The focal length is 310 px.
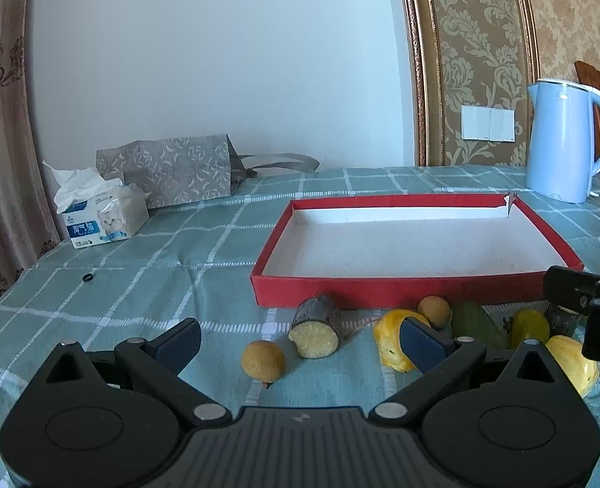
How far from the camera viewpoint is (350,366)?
0.203 meters

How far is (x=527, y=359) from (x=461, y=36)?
82.5cm

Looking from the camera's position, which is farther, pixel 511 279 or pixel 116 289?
pixel 116 289

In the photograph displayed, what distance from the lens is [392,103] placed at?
2.455 feet

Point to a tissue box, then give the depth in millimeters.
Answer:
(102, 215), 425 millimeters

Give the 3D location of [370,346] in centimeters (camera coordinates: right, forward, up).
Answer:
(5.3, 21.7, -7.7)

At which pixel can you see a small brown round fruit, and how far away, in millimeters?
[263,360], 190 millimeters

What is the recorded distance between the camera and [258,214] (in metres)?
0.479

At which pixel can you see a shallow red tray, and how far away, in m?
[387,292], 0.236 m

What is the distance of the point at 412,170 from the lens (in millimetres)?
644

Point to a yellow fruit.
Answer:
(389, 339)

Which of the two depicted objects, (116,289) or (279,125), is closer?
(116,289)

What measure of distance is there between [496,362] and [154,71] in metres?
0.969

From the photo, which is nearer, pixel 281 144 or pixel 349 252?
pixel 349 252

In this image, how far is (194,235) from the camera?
1.418 ft

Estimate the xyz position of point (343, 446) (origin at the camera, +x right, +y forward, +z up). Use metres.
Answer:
(0.008, 0.049, -0.038)

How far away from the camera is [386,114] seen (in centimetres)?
76.2

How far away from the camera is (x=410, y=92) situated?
665 millimetres

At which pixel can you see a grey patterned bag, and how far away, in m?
(168, 174), 0.541 m

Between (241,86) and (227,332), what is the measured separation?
71.2 centimetres

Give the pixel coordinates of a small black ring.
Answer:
[88,277]

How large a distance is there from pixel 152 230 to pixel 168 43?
59.9 cm

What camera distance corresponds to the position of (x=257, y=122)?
0.791 m
